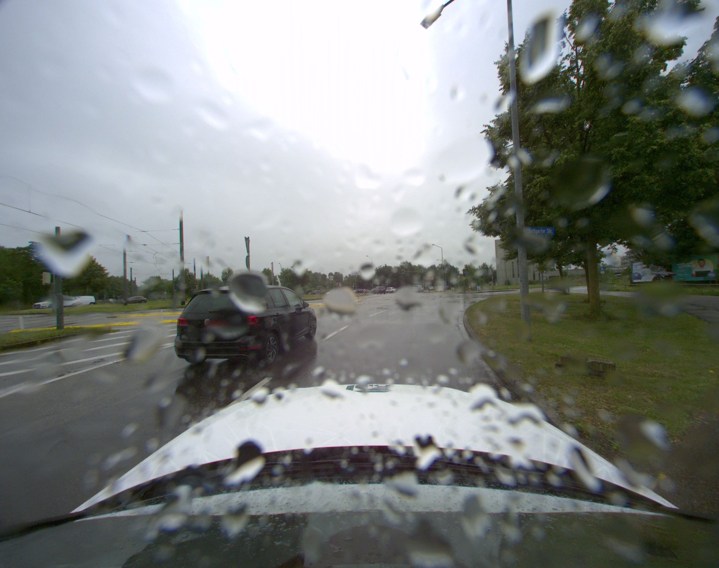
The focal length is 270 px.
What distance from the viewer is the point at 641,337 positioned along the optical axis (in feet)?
21.7

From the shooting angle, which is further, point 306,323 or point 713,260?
point 713,260

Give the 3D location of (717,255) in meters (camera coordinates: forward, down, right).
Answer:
(26.58, -2.61, 34.87)

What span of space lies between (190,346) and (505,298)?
74.8ft

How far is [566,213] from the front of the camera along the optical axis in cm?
982

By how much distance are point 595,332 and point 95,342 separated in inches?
565

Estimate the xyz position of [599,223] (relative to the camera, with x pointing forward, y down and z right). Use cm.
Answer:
(1082, -235, 944)

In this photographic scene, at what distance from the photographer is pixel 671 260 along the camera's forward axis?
29.7 meters

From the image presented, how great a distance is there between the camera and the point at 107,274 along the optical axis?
60.0 meters

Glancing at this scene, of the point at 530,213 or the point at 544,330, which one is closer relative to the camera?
the point at 544,330

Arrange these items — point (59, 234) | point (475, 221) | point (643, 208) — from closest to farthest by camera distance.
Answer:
point (59, 234)
point (643, 208)
point (475, 221)

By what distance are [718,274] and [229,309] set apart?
42.8 meters

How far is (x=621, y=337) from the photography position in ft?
22.0

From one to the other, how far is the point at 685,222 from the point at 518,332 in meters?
39.6

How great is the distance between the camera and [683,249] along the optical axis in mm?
28931

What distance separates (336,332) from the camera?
8701 millimetres

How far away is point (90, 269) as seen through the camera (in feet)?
185

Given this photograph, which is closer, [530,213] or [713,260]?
[530,213]

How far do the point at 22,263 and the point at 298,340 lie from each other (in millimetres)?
81442

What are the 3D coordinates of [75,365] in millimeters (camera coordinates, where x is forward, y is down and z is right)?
(5378, 1638, -5787)

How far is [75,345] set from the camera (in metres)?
7.46

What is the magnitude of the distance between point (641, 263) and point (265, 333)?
46.6m

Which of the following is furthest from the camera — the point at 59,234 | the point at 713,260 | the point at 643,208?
the point at 713,260
